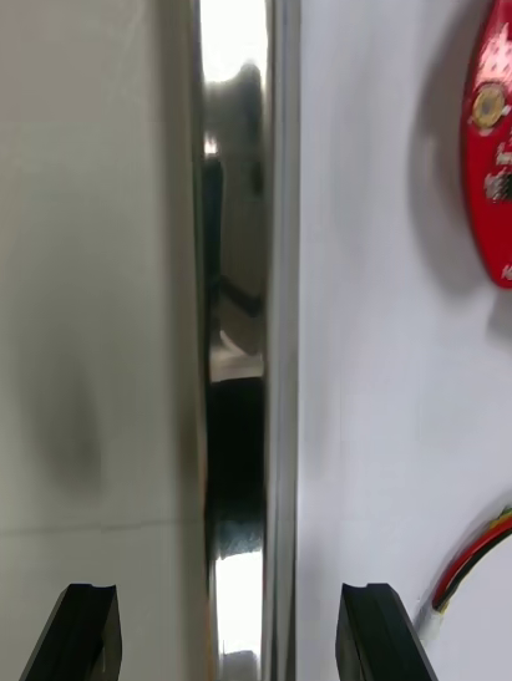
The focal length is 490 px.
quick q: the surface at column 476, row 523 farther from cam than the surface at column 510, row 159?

Yes.

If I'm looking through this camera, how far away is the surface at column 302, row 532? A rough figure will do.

13 centimeters.

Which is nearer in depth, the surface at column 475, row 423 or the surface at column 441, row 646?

The surface at column 475, row 423.

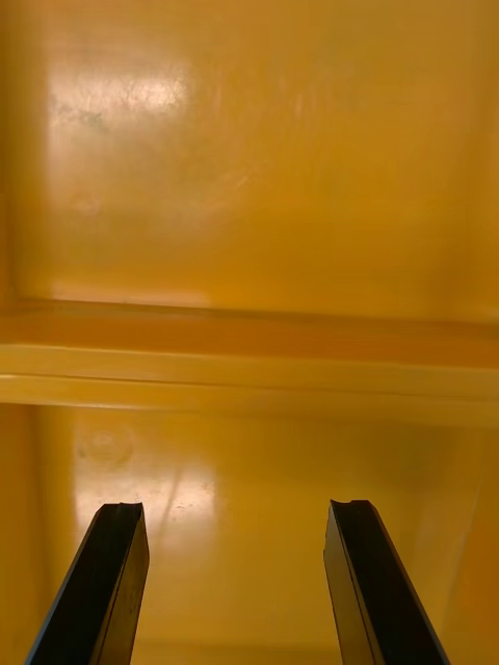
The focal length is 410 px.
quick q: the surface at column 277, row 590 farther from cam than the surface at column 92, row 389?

Yes.

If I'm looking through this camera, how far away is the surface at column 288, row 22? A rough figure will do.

21 centimeters.

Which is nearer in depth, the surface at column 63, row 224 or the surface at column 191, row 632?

The surface at column 63, row 224.

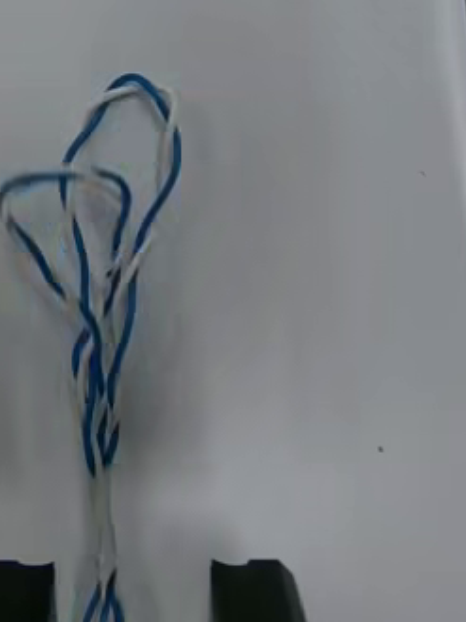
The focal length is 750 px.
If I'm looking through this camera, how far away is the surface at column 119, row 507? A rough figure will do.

13 centimeters.

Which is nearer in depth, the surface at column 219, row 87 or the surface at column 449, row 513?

The surface at column 219, row 87.

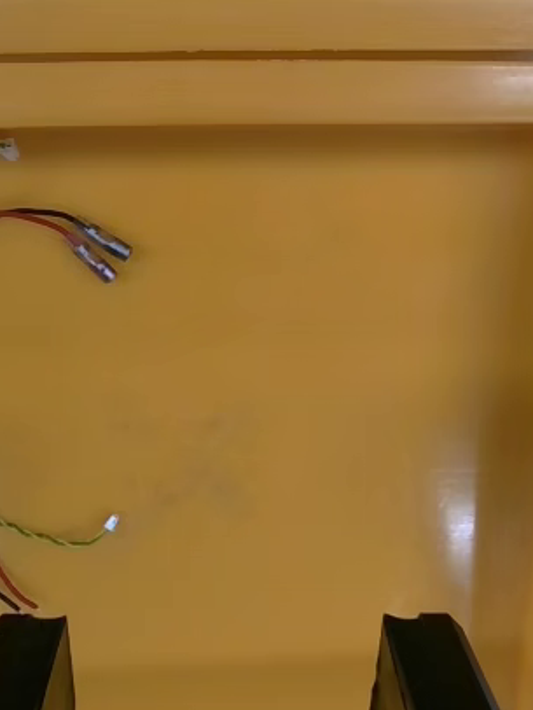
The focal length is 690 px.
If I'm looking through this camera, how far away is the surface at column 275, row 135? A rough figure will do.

23 centimeters.

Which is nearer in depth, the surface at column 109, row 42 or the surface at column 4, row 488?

The surface at column 109, row 42.

